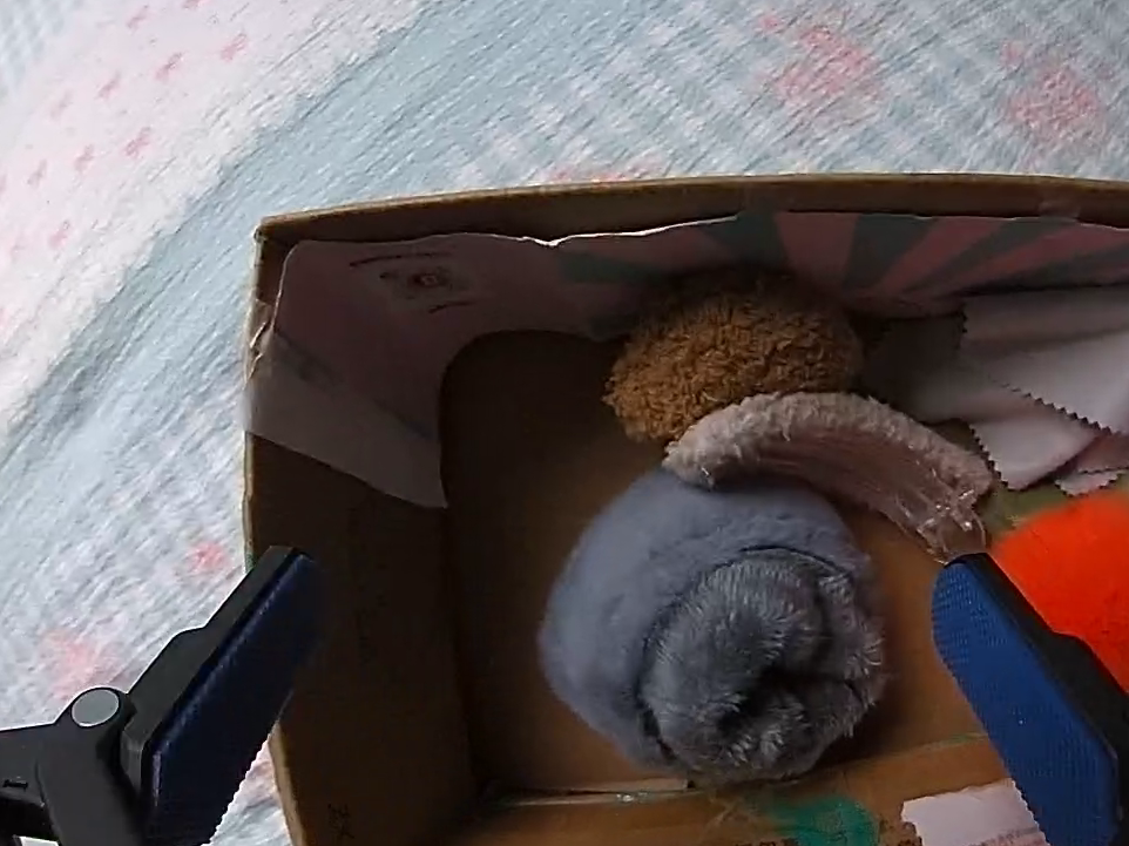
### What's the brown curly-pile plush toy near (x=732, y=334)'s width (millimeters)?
30

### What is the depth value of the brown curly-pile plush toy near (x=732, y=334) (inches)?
6.5

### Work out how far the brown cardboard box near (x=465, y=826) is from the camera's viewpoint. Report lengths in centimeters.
17.7

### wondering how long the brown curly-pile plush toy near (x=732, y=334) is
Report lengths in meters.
0.061

